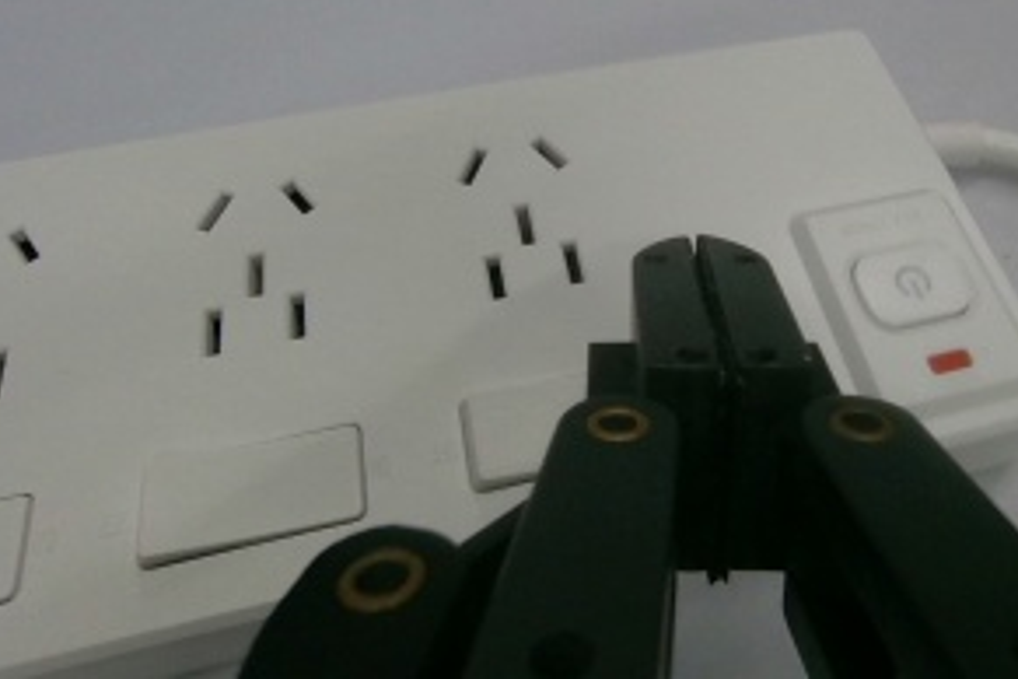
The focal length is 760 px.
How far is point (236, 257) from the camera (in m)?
0.123
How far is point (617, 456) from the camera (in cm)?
6.8
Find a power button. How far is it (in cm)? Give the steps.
Pixel: (911, 281)
Edges: (905, 250), (923, 322)
Apparent size = √((923 - 905)² + (322 - 250)²) = 74 px
Physical size ≈ 1.2 cm
Distance = focal length × physical size / apparent size = 760 × 1.2 / 74 = 12.3 cm
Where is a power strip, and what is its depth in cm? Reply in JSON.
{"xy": [232, 334], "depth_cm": 11.6}
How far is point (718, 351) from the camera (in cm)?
8.2
